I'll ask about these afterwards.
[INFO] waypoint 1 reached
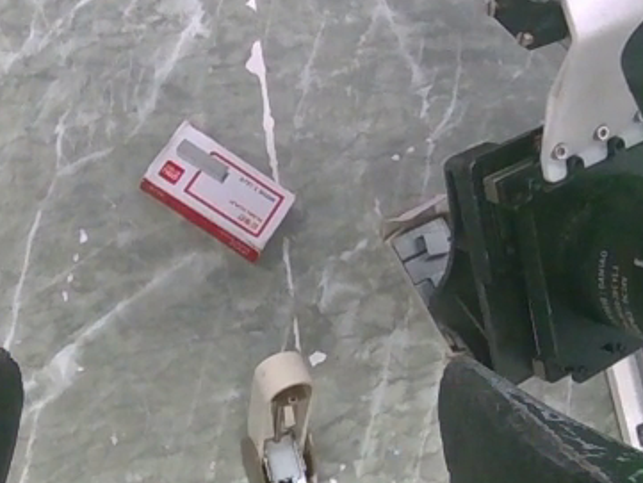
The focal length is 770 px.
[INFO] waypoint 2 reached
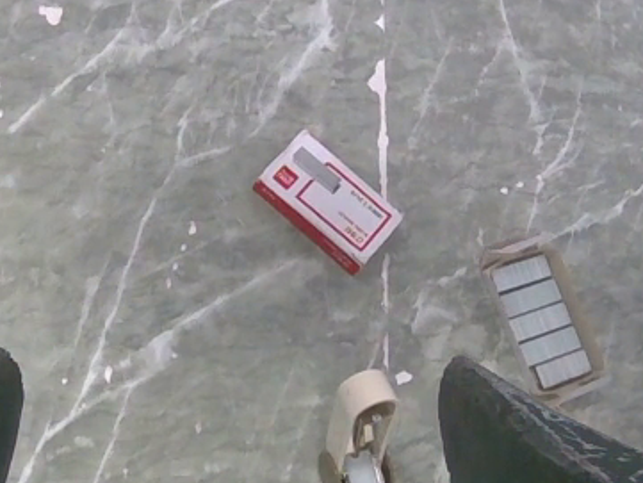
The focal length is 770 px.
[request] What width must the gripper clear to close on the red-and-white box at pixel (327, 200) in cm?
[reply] The red-and-white box at pixel (327, 200): about 4.0 centimetres.
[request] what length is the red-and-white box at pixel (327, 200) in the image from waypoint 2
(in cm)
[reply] Around 6.9 centimetres long.
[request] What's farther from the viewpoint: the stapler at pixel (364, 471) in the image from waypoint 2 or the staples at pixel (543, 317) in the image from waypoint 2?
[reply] The staples sits farther back.
